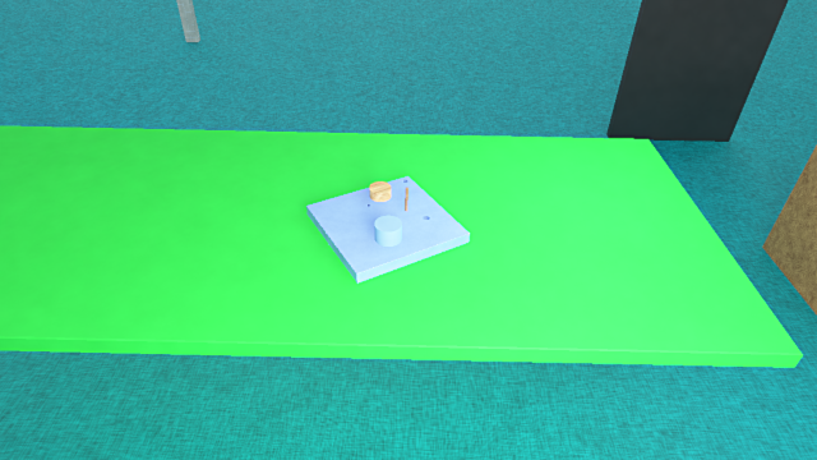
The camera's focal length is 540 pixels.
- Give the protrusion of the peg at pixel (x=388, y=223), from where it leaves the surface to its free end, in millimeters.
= 31
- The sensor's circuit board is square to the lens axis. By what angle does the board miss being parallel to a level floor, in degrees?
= 53
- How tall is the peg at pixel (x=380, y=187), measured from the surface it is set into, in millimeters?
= 19
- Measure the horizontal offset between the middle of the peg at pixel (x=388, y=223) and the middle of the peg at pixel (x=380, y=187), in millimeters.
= 128
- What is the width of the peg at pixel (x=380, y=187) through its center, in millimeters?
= 40
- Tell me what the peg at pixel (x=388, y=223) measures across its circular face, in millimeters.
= 45
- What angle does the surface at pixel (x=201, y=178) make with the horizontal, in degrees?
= 0
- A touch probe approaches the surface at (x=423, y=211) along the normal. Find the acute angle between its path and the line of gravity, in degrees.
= 2
